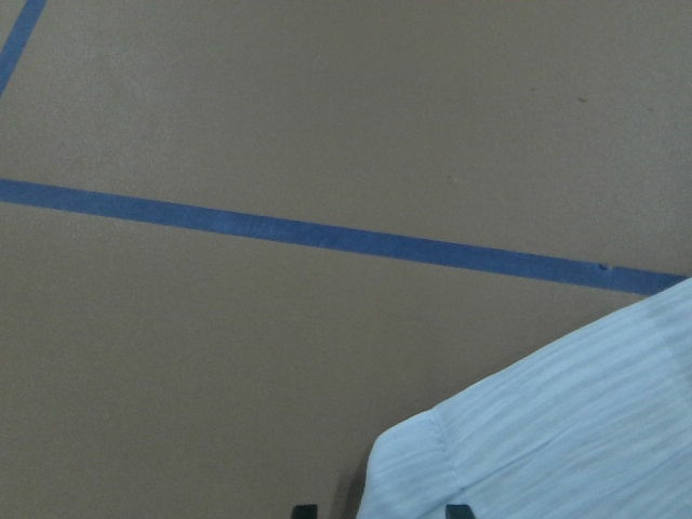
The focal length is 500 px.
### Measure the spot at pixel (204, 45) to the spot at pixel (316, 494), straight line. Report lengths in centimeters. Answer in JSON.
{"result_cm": 19.4}

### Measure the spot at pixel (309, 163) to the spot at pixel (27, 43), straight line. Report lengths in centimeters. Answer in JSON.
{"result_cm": 14.8}

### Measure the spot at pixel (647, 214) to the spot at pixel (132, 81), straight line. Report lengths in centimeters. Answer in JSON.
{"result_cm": 22.3}

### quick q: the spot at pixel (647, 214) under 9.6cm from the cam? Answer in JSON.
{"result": false}

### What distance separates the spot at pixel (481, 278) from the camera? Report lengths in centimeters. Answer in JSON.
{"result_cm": 18.9}

